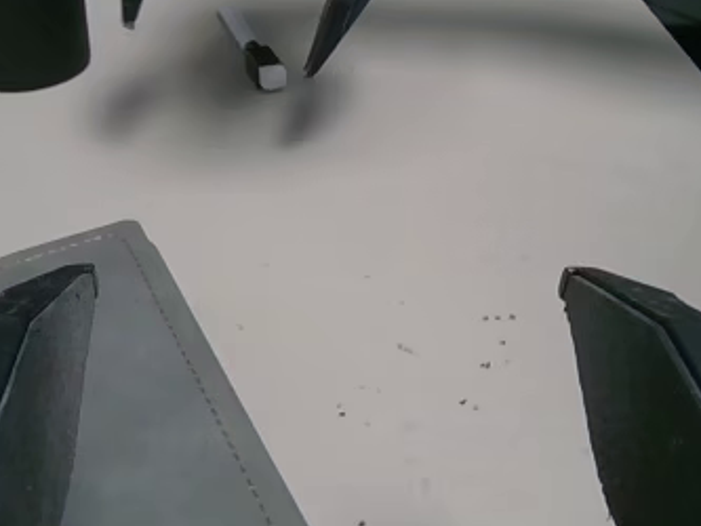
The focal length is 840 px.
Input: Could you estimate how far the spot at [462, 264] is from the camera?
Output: Around 0.281 metres
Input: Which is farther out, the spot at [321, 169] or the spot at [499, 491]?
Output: The spot at [321, 169]
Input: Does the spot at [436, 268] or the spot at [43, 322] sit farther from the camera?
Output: The spot at [436, 268]
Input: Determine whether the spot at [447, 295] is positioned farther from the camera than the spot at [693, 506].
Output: Yes
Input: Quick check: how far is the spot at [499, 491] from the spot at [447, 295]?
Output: Around 0.076 metres
